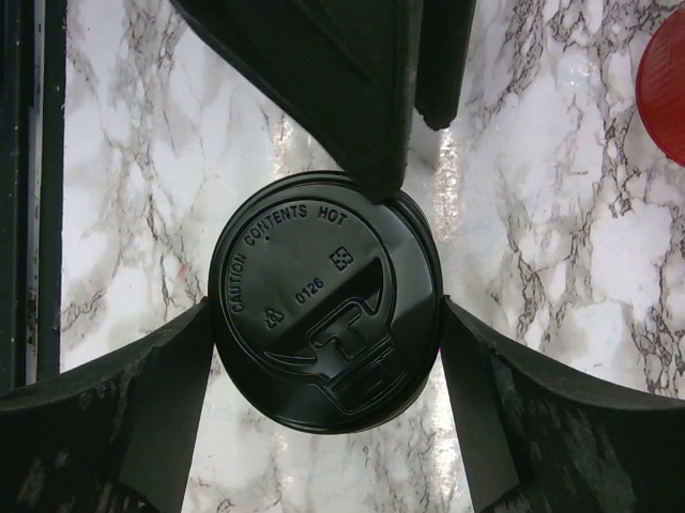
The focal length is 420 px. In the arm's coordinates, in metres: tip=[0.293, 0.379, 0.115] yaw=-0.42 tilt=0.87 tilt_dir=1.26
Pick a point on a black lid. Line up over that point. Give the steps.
Black lid: at (326, 280)
Going straight down, the gripper lands at: (328, 314)
Gap right in the image: about 0.002 m
Gap up in the image: about 0.012 m
Image right, in the arm's axes = (cos(yaw), sin(yaw)) = (cos(-0.42), sin(-0.42)) = (0.913, -0.408)
Image up, in the arm's axes = (-sin(yaw), cos(yaw)) = (0.408, 0.913)
Move = gap right * image right + gap up * image up = 0.002 * (0.913, -0.408) + 0.012 * (0.408, 0.913) = (0.007, 0.010) m
Target = tip + move = (0.293, 0.379) + (0.007, 0.010) = (0.300, 0.389) m
Length of the move = sqrt(0.007^2 + 0.010^2) = 0.012 m
Lined up before moving (within 0.02 m)? 0.012 < 0.02, so yes
